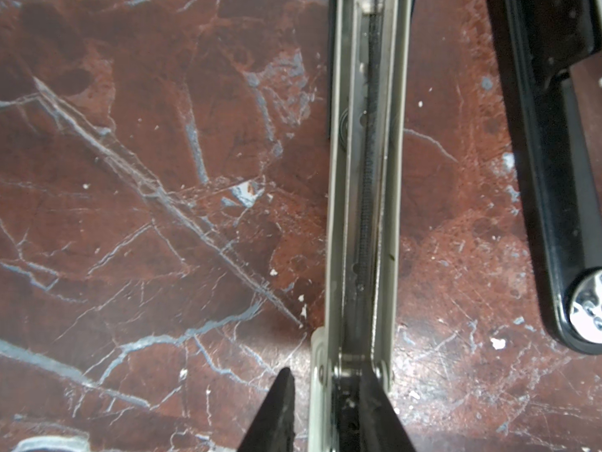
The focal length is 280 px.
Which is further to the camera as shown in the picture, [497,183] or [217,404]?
[217,404]

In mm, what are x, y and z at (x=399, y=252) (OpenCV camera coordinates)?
(42, 11, 116)

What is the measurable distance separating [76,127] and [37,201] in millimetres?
34

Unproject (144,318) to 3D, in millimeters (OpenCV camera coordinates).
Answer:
(-67, 37, 128)

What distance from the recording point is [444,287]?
4.55 inches

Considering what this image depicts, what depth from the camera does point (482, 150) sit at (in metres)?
0.108

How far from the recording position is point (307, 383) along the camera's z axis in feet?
0.411

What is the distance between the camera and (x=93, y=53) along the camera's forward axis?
118mm

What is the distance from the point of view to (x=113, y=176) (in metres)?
0.123

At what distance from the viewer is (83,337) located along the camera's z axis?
0.131m

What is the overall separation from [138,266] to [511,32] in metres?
0.170

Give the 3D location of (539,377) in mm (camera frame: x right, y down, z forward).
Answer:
(106, 63, 116)

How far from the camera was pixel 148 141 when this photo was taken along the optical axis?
12.0cm

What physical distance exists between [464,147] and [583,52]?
42 millimetres

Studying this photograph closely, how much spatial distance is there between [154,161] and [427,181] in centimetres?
11.2

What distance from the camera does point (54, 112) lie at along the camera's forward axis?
0.122 meters

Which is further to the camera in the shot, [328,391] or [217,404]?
[217,404]

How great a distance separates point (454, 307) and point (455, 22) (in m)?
0.108

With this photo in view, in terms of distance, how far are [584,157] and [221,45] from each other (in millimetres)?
145

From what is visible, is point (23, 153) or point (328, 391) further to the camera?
point (23, 153)

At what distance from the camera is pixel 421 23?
0.347 ft
